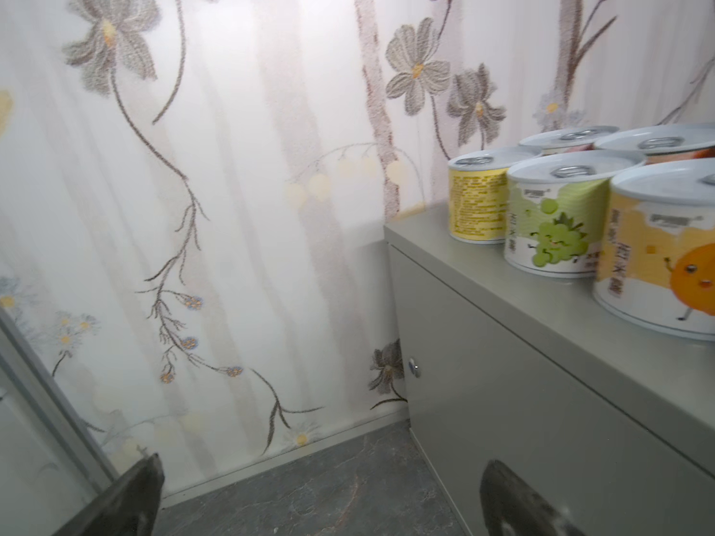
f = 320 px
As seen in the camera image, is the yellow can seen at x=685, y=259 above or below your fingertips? The yellow can seen at x=685, y=259 appears above the fingertips in the camera image.
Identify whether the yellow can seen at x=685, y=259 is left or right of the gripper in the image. The lateral correction needed for the yellow can seen at x=685, y=259 is to the right.
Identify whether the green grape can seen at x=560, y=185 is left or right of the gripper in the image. The lateral correction needed for the green grape can seen at x=560, y=185 is to the right.
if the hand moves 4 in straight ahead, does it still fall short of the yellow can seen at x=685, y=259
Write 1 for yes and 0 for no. 0
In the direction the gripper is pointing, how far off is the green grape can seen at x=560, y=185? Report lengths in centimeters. Along the gripper's pointing direction, the green grape can seen at x=560, y=185 lies ahead of the fingertips by 13.8 cm.
